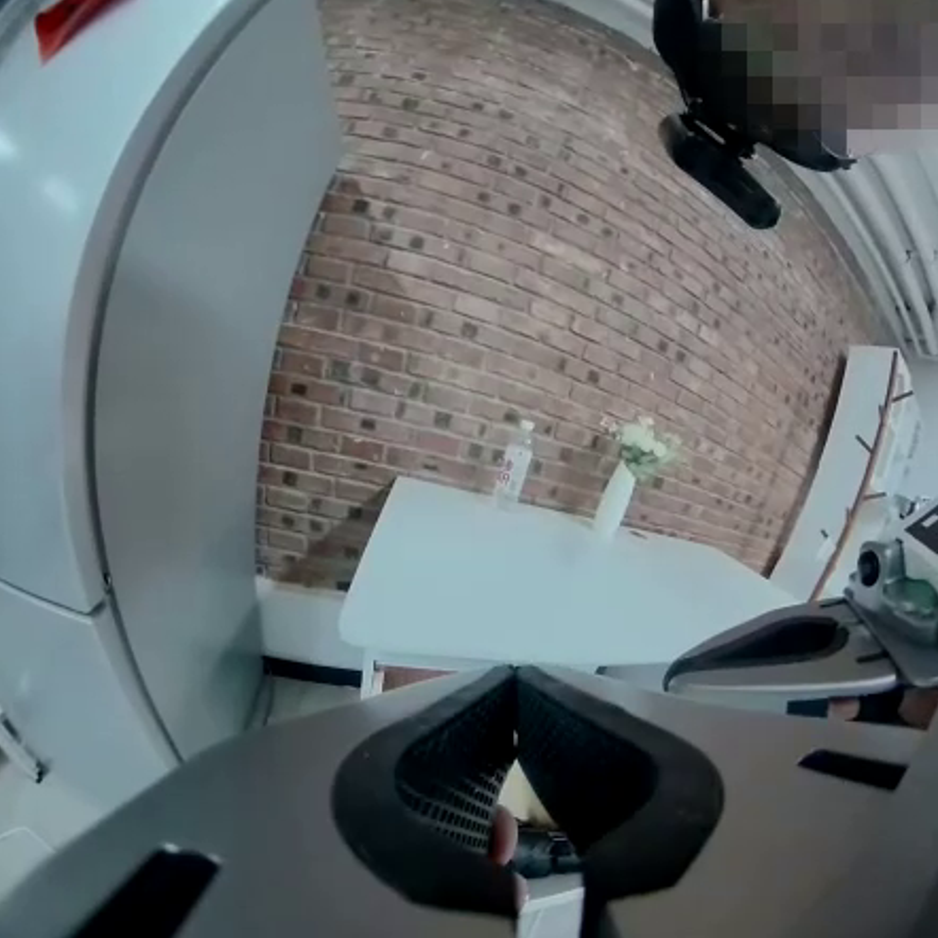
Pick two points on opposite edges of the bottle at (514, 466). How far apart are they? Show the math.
Actual span ≈ 20.6 cm
Opposite edges: (502, 504), (529, 421)
Span in the image = √((529 - 502)² + (504 - 421)²) = 87 px
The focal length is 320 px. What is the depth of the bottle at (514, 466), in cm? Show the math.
Depth = focal length × actual span / span in the image = 320 × 20.6 / 87 = 75.8 cm
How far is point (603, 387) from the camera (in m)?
0.853
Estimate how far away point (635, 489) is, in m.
1.000
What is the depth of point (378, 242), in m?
0.586
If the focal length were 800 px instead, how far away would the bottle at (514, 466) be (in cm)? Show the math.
Depth = focal length × actual span / span in the image = 800 × 20.6 / 87 = 189.4 cm
